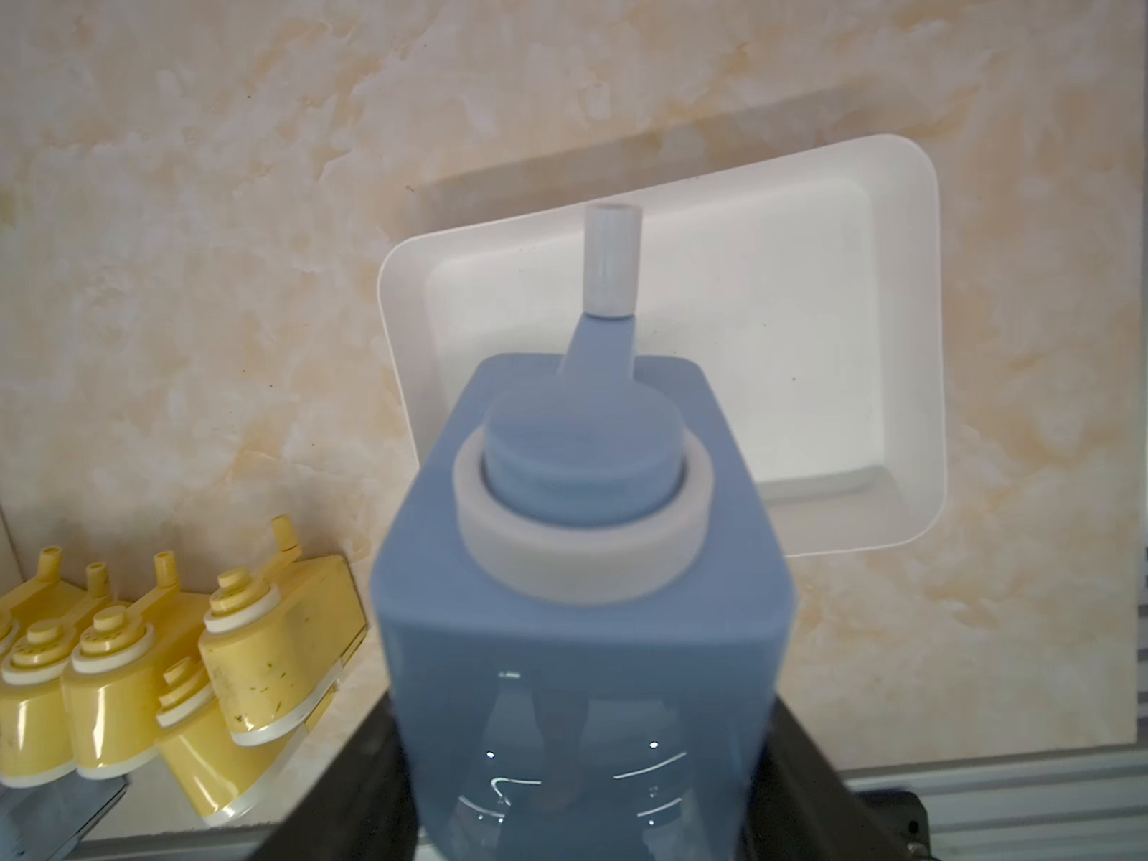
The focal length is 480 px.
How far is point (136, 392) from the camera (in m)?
0.317
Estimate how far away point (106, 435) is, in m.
0.326
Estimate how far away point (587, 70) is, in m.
0.258
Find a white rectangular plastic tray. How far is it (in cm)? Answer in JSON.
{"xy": [791, 252], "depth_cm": 26.3}
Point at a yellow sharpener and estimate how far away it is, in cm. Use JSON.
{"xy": [283, 620], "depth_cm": 26.2}
